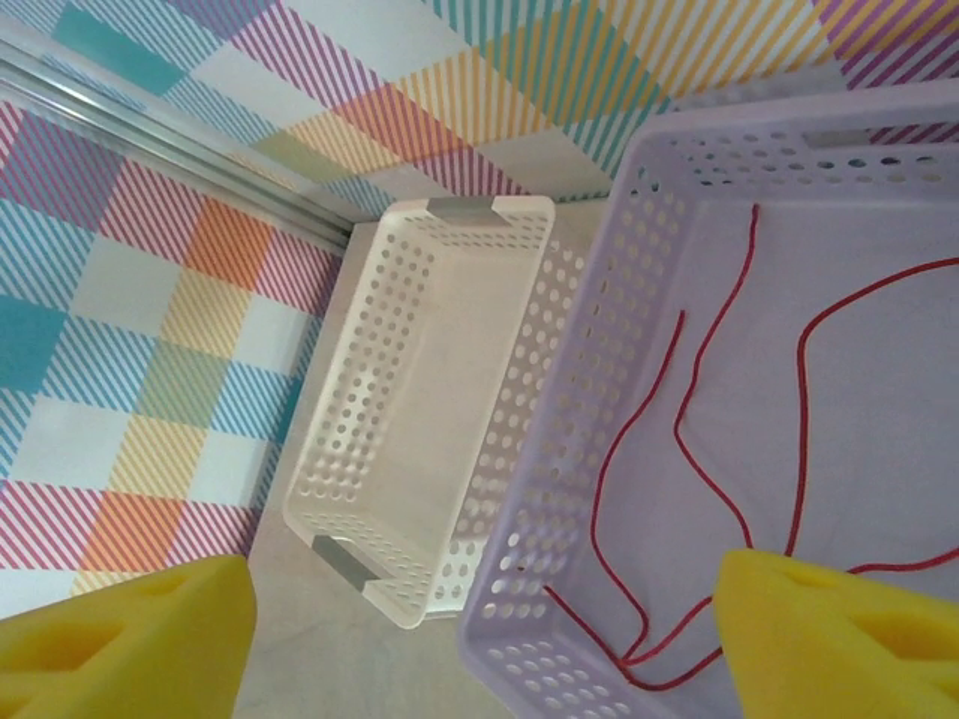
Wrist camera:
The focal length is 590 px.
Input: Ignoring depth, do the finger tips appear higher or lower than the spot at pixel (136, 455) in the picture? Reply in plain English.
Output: In the picture, the finger tips appear lower than the spot at pixel (136, 455).
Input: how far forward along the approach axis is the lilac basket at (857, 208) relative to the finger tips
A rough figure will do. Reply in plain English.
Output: Approximately 26 centimeters.
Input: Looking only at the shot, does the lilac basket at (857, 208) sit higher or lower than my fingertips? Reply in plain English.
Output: The lilac basket at (857, 208) is higher in the shot.
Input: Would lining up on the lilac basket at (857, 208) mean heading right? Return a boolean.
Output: true
